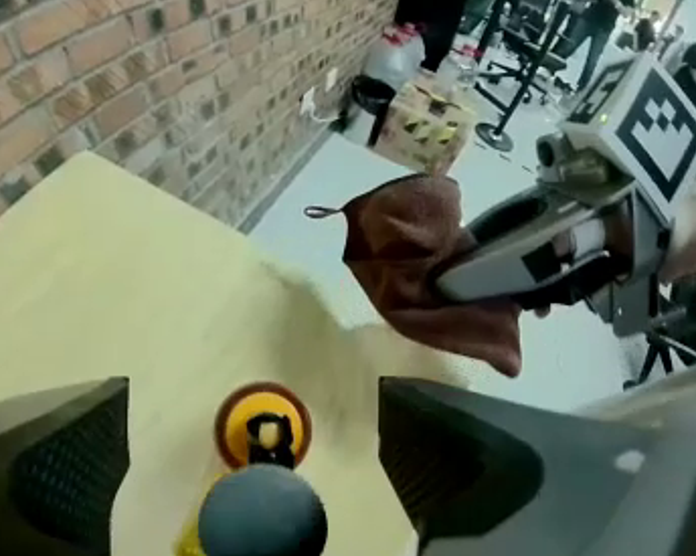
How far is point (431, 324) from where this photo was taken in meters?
0.202

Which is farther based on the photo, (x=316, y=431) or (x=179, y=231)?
(x=179, y=231)

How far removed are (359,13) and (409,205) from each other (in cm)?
143.4

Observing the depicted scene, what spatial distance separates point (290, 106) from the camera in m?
0.964

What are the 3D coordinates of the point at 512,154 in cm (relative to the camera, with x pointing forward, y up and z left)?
(194.9, 77.3, -114.0)

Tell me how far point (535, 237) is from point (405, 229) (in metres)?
0.074

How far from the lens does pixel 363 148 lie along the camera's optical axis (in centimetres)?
159.1

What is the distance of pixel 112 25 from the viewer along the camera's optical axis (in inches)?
10.02

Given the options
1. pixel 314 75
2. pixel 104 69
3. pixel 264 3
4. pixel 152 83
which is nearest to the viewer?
pixel 104 69

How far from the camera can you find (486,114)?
2.087 m

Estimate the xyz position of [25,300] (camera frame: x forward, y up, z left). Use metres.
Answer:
(0.217, -0.040, 0.348)

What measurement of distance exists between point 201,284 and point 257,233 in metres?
0.958

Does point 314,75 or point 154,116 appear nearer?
point 154,116

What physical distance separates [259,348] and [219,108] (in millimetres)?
619

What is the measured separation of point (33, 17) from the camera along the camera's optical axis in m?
0.147

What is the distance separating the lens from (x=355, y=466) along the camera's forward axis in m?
0.255

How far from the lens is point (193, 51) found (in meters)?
0.434

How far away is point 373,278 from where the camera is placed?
0.721 ft

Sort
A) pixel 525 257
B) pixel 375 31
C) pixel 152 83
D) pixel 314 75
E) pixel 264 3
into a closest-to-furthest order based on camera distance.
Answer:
pixel 525 257 < pixel 152 83 < pixel 264 3 < pixel 314 75 < pixel 375 31

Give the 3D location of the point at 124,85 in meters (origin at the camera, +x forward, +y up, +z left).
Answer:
(0.338, 0.311, 0.343)

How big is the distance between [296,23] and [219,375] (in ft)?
3.124

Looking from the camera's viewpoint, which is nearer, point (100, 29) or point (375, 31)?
point (100, 29)

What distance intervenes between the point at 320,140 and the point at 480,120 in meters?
1.288
